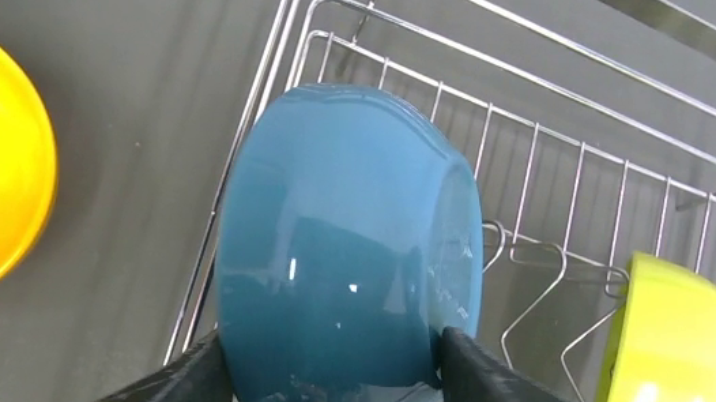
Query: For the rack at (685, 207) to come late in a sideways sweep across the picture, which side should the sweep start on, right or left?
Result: left
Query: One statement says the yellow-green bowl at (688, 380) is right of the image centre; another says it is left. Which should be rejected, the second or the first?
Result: the second
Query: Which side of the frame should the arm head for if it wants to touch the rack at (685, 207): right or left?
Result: right
